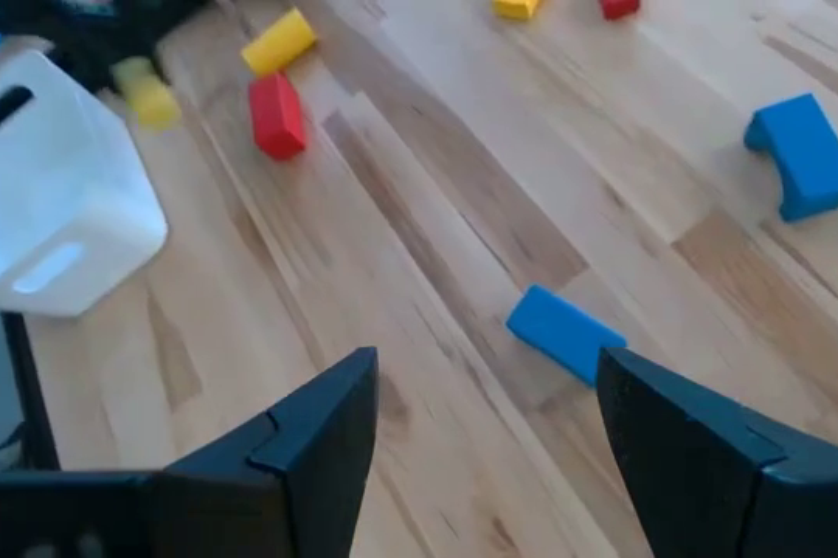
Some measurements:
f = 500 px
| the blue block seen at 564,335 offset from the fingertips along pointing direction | 0.152 metres |
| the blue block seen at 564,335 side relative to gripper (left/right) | right |
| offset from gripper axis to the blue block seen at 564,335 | right: 0.054 metres; down: 0.069 metres |
